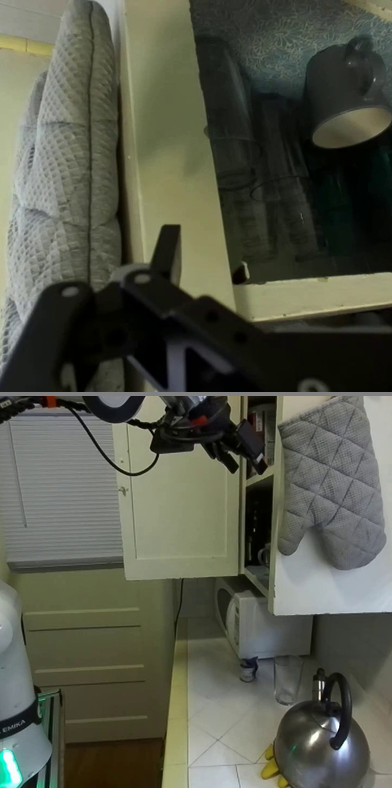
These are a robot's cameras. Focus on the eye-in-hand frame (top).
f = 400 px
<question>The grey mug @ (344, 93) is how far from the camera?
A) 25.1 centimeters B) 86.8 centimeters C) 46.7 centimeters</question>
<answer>C)</answer>
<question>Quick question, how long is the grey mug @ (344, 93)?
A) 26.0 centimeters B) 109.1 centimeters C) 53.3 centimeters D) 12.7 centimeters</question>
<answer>D)</answer>
